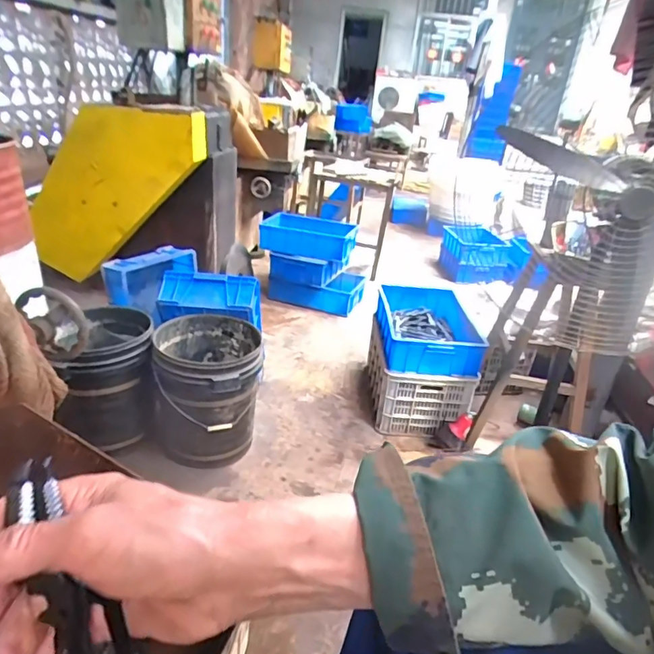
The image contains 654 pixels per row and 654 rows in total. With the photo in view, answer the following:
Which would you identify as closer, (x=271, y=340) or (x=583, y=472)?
(x=583, y=472)

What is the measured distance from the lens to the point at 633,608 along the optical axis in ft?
0.831

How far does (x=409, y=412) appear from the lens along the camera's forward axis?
203.1 cm

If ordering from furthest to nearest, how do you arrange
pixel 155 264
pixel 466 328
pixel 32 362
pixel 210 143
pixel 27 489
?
pixel 210 143, pixel 466 328, pixel 155 264, pixel 32 362, pixel 27 489

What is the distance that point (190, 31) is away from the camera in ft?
7.853

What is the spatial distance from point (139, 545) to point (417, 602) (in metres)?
0.134

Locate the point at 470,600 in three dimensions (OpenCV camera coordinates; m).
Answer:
(0.071, 0.135, 0.244)

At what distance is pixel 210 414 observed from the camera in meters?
1.662

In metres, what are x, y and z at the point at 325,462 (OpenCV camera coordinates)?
(-0.006, 0.515, 1.889)

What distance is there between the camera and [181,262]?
2328 mm

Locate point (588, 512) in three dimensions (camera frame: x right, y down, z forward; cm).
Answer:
(13.6, 9.7, 25.9)

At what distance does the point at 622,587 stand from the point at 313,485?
1.586m

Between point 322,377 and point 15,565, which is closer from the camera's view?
point 15,565

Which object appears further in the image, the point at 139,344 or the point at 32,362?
the point at 139,344

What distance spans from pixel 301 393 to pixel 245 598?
2.123 meters

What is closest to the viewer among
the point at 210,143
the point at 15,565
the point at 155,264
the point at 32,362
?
the point at 15,565

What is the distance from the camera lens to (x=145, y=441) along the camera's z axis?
1.857 metres

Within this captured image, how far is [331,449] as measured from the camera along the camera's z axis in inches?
76.79

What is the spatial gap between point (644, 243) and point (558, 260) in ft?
0.645

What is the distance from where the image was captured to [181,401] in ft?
5.327

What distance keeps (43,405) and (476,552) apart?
0.554 meters

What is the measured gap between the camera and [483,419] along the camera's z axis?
6.856 feet

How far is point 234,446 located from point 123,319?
2.140 ft
